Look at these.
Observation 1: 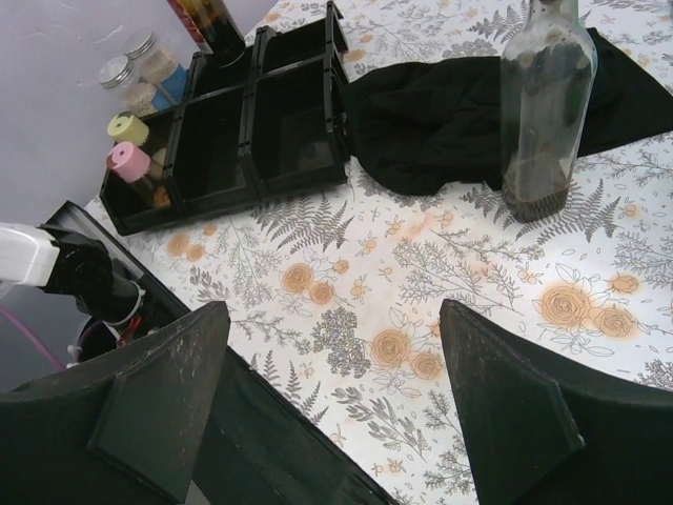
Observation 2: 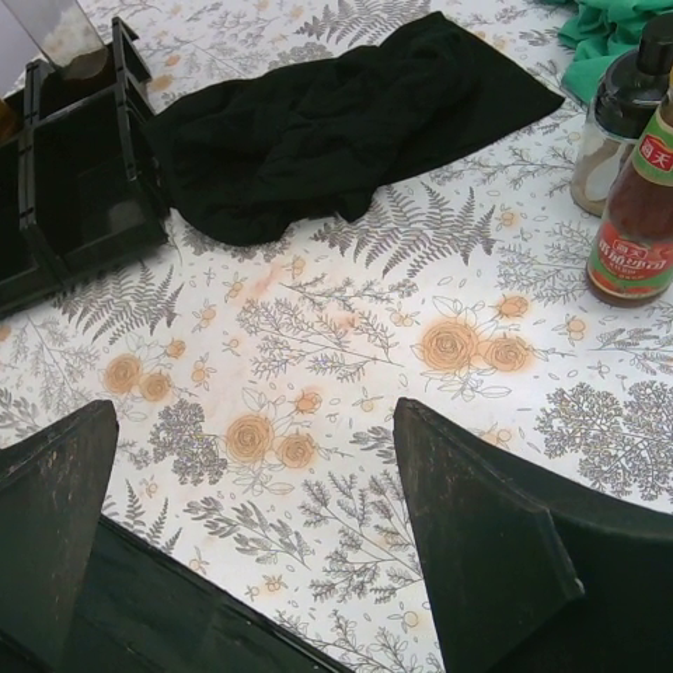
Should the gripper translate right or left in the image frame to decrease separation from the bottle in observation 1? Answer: Right
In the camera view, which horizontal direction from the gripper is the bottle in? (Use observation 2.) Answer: Right
